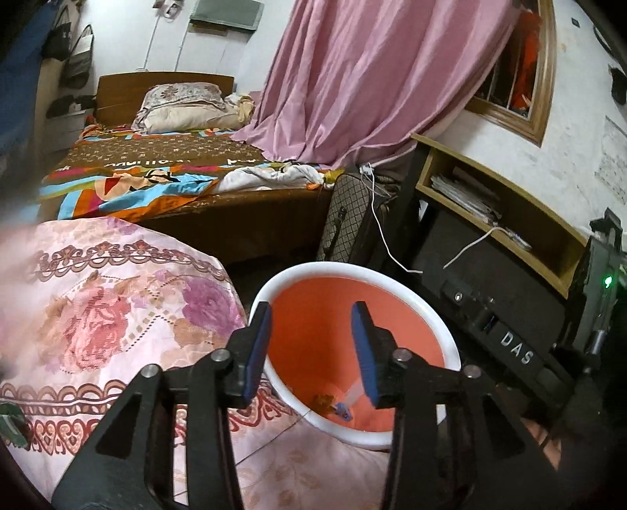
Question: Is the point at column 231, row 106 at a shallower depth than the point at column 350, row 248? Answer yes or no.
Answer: no

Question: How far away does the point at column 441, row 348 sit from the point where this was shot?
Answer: It's 0.284 m away.

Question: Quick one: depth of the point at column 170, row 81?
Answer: 1.558 m from the camera.

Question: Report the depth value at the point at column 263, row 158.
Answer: Estimated at 1.170 m.

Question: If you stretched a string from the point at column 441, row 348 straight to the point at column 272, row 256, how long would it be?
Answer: Straight line: 0.743 m.

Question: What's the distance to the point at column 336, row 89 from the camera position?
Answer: It's 1.016 m away.

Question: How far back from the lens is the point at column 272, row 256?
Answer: 0.939 m from the camera.

